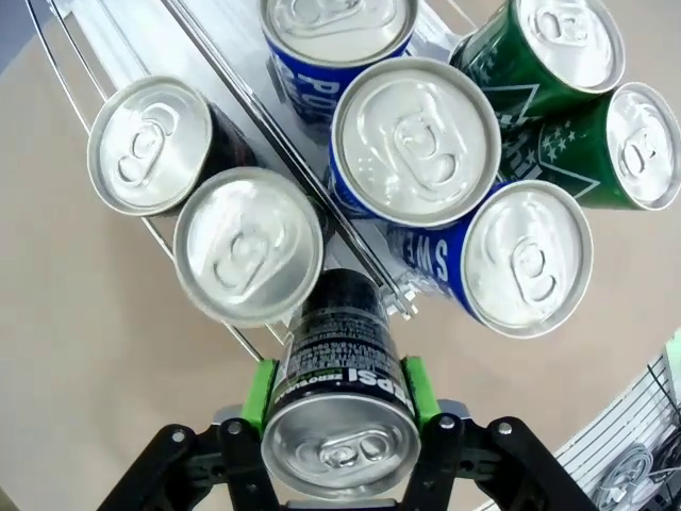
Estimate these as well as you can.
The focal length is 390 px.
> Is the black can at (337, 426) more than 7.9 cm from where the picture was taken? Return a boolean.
True
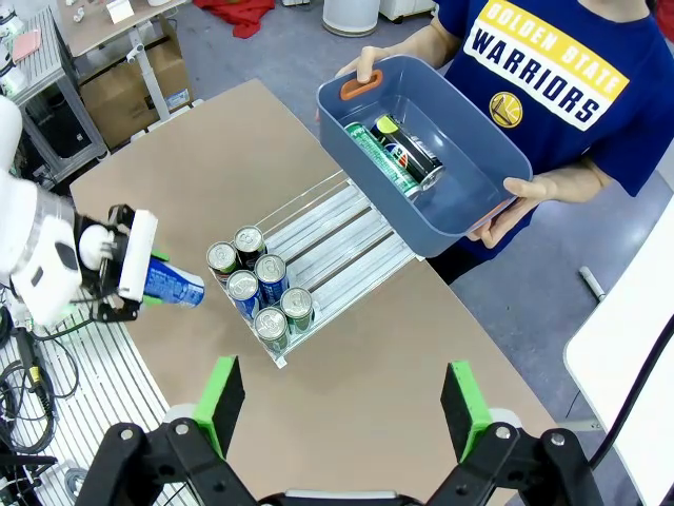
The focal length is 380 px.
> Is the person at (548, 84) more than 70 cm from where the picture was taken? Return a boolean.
False
